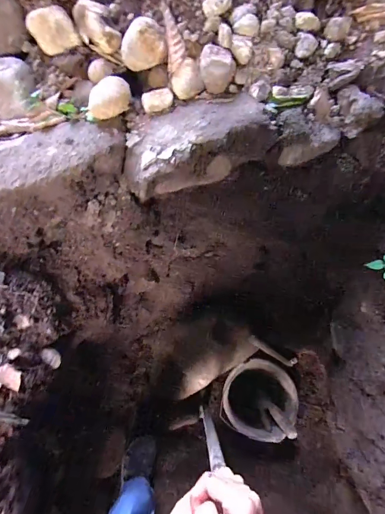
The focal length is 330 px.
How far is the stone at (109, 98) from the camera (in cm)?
56.1
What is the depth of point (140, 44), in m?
0.54
